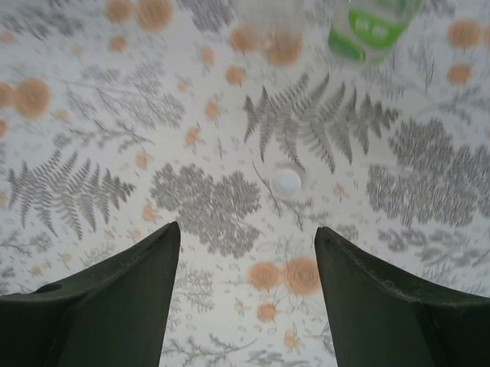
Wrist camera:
the small white bottle cap fingertip range:
0.18 m
lateral correction for the green-labelled bottle:
right
gripper advance to level with the green-labelled bottle:
0.17 m
